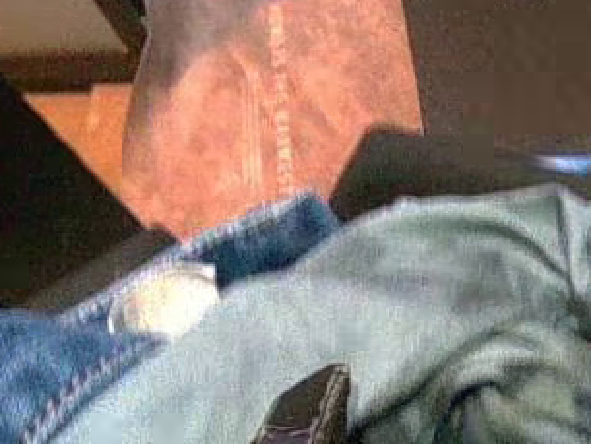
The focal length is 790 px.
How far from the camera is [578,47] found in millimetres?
857

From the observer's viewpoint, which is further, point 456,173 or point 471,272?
point 456,173

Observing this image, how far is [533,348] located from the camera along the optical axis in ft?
0.48

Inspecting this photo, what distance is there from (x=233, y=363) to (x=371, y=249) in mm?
46

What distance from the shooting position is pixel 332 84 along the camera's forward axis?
0.93 m

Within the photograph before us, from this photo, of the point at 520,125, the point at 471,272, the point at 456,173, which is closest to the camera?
the point at 471,272

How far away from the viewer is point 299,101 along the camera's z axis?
936mm

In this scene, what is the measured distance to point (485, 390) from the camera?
0.15 m

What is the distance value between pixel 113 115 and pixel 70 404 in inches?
35.25

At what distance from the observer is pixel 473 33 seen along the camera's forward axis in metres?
0.91

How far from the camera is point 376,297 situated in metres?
0.15

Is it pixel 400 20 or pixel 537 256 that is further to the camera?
pixel 400 20

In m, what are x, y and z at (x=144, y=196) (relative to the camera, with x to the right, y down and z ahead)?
(-0.172, -0.027, 0.932)

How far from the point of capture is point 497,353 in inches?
5.66

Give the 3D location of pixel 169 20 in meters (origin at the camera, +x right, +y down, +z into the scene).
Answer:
(-0.156, -0.251, 1.030)

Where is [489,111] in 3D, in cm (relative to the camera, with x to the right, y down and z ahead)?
(21.3, -12.0, 85.3)

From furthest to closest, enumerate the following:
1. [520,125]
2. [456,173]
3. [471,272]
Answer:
[520,125]
[456,173]
[471,272]

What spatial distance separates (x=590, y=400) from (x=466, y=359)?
0.084 ft

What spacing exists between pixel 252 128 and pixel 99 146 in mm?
197

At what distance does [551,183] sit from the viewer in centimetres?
20.1

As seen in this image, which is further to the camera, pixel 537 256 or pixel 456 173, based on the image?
pixel 456 173

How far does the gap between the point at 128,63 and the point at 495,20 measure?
0.45 meters

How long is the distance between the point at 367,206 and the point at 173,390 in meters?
0.11
